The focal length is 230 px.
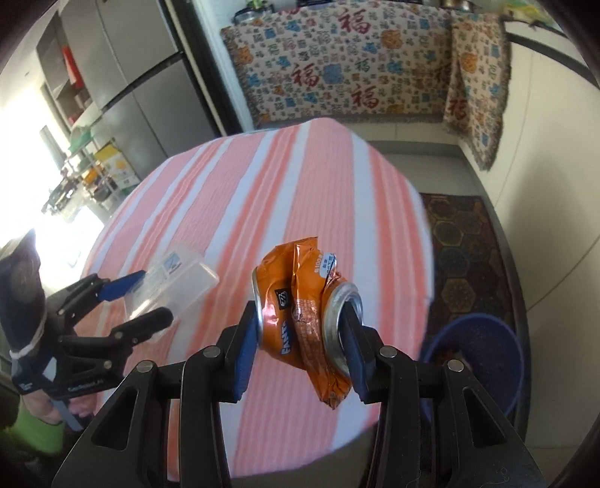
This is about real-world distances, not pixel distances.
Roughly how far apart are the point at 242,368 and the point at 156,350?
0.206 metres

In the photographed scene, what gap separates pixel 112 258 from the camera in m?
0.332

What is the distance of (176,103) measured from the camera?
890 mm

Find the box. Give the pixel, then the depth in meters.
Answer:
(176, 282), 0.169 meters

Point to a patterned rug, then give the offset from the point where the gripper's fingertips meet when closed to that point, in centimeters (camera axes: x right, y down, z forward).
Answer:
[465,240], offset (61.2, -6.3, 55.6)

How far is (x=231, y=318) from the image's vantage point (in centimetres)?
21.8

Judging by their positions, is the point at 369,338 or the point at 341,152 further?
the point at 341,152

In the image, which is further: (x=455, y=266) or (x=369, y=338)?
(x=455, y=266)

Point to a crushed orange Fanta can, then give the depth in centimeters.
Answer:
(304, 312), 9.7 centimeters

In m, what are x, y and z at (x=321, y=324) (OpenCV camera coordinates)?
(0.010, 0.034, 0.098)

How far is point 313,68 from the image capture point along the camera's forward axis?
737 mm

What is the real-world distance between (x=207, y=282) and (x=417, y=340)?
7.42 inches

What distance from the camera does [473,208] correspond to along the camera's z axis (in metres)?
0.754

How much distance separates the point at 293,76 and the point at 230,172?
722 millimetres

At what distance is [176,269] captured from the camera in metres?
0.175

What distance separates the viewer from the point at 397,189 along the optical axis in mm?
270

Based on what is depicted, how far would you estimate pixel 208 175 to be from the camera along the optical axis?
0.397 metres

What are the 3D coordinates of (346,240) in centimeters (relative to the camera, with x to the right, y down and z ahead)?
(5.2, -0.8, 24.0)

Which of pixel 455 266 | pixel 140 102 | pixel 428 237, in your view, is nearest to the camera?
pixel 428 237

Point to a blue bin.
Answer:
(484, 357)

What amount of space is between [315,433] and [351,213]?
23.0 cm
